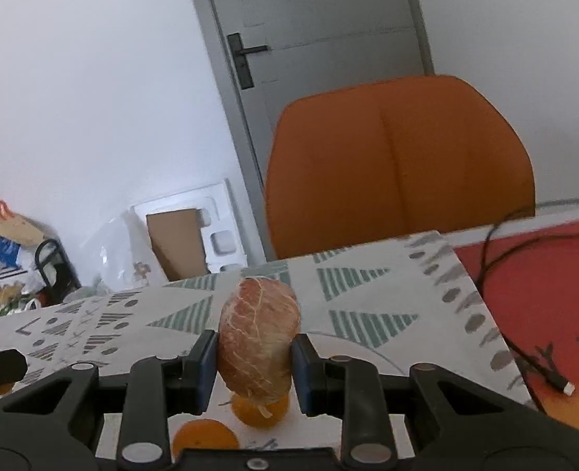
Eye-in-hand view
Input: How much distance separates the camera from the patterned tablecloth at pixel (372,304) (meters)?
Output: Roughly 0.35 metres.
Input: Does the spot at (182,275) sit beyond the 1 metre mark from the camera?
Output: Yes.
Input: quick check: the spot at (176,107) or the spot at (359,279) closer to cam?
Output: The spot at (359,279), by the look of it.
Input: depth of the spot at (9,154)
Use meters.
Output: Roughly 1.57 metres from the viewpoint.
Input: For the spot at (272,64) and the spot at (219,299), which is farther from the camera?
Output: The spot at (272,64) is farther.
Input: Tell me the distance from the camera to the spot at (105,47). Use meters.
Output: I'd say 1.41 metres.
